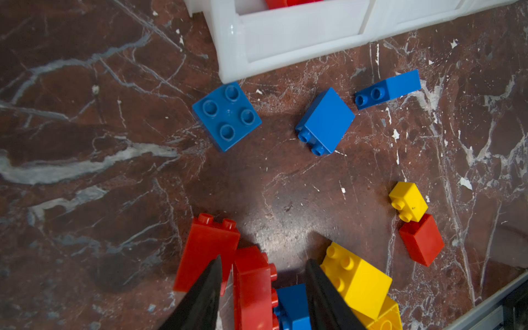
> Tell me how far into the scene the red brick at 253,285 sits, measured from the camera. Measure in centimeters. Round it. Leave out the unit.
11
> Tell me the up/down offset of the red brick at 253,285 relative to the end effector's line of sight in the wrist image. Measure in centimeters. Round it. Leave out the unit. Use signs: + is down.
+2
